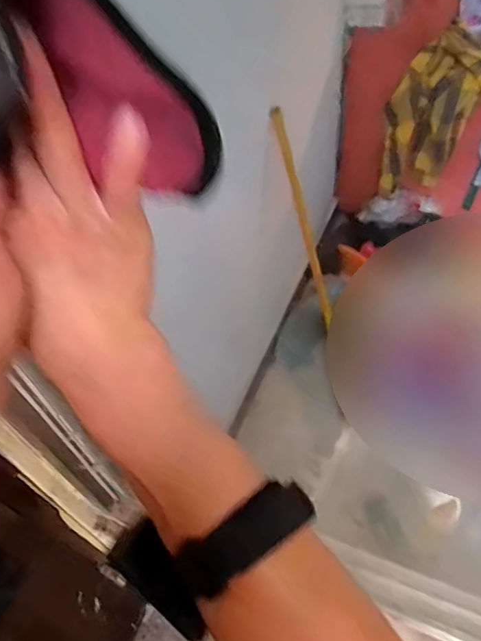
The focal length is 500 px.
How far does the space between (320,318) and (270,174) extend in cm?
53.6

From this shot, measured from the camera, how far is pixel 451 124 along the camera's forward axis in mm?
1451

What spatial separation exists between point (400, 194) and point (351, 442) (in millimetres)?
829

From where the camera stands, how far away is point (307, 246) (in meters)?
1.379

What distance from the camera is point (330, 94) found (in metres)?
1.458

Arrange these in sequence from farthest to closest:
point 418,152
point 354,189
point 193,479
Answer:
point 354,189, point 418,152, point 193,479

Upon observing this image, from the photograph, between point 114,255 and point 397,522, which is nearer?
point 114,255

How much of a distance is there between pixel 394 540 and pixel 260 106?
1.128 m

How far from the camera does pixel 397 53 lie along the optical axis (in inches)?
69.81

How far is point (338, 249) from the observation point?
5.621 ft

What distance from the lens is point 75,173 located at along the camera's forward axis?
223mm

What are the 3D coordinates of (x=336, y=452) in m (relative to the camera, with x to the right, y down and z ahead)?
(0.277, 0.383, 1.428)

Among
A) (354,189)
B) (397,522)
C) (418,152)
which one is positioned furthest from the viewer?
(354,189)

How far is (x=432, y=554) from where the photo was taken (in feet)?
4.067

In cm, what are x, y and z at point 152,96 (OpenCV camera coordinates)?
(-3.3, -8.5, 19.0)

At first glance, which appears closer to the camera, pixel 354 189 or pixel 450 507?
pixel 450 507

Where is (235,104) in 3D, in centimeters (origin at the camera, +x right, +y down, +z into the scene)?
(-1.0, -43.7, 101.2)

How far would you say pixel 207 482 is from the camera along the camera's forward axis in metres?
0.240

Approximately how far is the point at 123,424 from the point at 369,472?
4.217 ft

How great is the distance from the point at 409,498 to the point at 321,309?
611 mm

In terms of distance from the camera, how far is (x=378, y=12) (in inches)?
55.46

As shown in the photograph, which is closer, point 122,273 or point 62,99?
point 62,99

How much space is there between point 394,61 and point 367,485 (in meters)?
1.462
